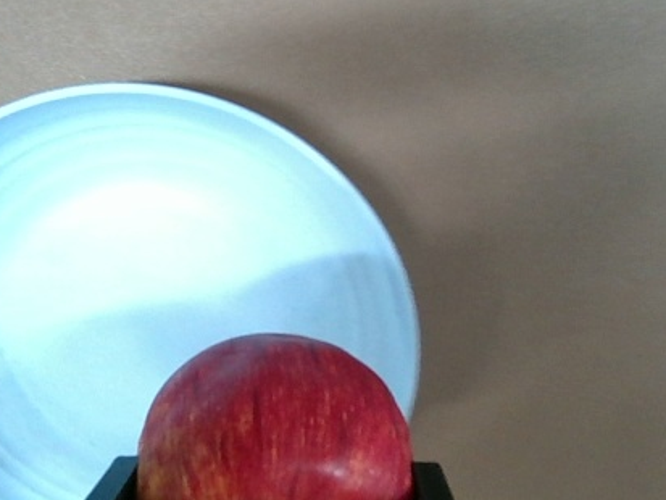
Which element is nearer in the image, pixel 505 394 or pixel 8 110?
pixel 8 110

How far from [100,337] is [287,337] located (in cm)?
10.9

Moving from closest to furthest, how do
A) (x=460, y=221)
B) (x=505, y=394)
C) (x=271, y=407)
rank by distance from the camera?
1. (x=271, y=407)
2. (x=460, y=221)
3. (x=505, y=394)

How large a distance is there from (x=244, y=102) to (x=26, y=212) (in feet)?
0.286

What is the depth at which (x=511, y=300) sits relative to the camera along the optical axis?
0.822 feet

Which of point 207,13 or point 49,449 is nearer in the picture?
point 207,13

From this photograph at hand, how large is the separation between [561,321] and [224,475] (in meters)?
0.173

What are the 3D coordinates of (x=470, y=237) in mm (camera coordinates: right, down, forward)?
(53, -4, 242)

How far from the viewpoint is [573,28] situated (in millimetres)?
223

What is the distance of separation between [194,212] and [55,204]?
0.049 meters

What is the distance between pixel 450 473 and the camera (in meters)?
0.272

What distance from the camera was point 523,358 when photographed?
0.847ft

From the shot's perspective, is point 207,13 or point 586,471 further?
point 586,471

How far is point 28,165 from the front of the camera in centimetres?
21.2

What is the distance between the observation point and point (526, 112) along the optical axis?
0.754 feet

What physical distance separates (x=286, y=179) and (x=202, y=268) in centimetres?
4.7

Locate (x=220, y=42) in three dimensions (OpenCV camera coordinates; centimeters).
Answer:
(-3.9, -7.1, 21.6)

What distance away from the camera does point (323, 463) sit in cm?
13.1

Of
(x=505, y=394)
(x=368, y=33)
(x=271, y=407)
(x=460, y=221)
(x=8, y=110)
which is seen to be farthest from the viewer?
(x=505, y=394)

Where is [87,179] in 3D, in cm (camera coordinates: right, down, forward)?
(-8.6, -2.5, 21.8)

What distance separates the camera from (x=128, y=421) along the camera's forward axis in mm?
248

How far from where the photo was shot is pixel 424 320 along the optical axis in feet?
0.822

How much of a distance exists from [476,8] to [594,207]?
8.7 cm
